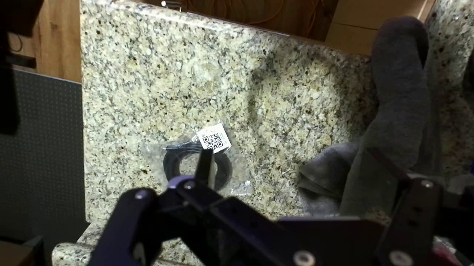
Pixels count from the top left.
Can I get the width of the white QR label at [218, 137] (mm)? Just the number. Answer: 50
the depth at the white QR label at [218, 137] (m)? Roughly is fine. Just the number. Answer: 0.51
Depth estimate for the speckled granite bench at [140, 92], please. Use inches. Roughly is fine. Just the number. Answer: 20
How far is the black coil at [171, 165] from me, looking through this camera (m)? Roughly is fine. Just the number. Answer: 0.54
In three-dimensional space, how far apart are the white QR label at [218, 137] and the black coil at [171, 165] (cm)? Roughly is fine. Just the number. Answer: 12
